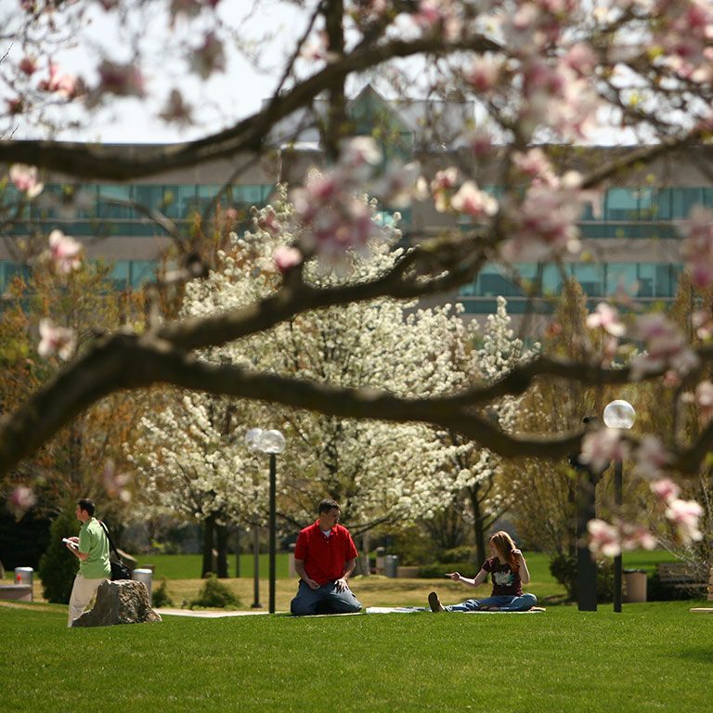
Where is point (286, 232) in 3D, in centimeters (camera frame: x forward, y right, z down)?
(624, -33, -59)

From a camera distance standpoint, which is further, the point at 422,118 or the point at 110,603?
the point at 110,603

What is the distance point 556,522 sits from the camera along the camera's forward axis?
29.6m

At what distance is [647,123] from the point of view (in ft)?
18.1

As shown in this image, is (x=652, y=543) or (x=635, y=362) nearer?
(x=635, y=362)

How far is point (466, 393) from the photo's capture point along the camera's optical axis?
4613 mm

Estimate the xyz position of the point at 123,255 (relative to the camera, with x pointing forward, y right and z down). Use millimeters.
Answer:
(52156, -9252, -3992)

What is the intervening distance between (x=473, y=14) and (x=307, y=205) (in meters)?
0.98

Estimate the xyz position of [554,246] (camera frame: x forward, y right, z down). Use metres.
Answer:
(4.26, 0.64, -0.36)

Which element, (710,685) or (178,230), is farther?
(710,685)

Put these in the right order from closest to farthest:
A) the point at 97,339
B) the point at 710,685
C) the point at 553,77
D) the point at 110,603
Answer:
the point at 553,77
the point at 97,339
the point at 710,685
the point at 110,603

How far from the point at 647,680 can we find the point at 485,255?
623 cm

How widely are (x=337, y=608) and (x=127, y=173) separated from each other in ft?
35.7

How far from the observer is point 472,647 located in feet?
38.9

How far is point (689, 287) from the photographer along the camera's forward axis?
26312 mm

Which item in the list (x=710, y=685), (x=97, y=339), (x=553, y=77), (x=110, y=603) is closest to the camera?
(x=553, y=77)

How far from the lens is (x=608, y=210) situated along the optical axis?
1994 inches

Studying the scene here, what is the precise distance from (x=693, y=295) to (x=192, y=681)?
18.4 metres

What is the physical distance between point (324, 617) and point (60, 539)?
984 centimetres

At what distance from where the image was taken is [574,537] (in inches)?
1136

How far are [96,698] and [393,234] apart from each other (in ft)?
49.6

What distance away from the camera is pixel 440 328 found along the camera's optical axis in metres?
27.7

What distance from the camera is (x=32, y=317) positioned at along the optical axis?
99.6 ft
